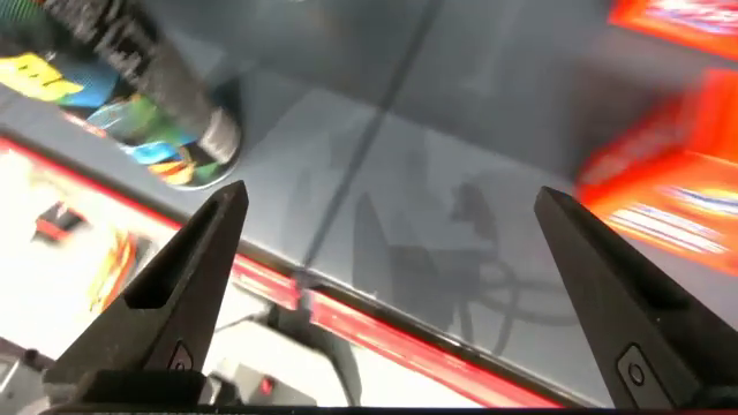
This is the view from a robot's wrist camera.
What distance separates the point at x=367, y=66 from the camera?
297 mm

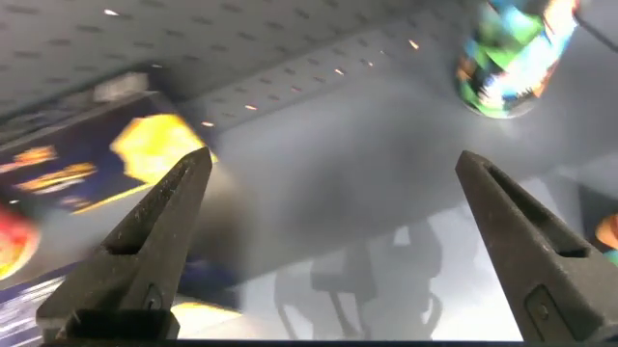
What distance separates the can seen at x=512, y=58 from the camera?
219 mm

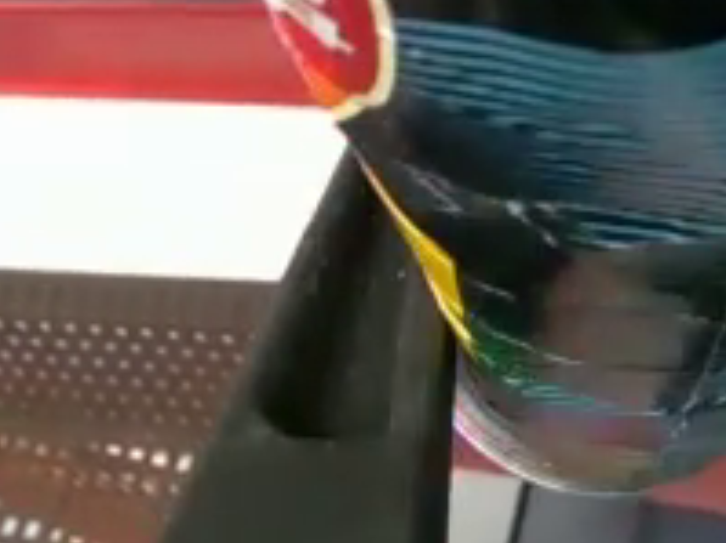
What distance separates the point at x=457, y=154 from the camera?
65 mm

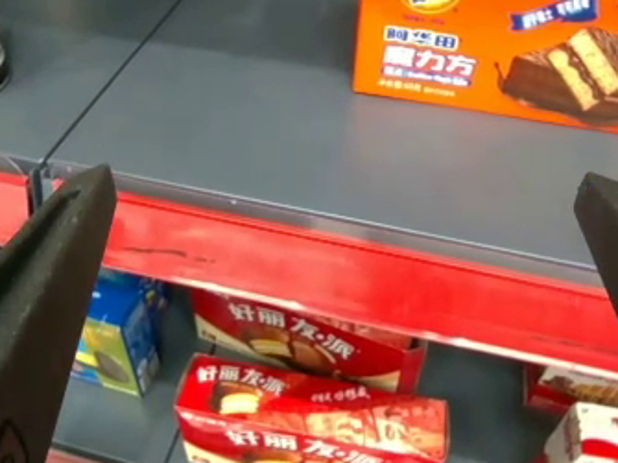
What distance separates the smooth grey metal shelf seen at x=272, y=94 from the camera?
341 mm

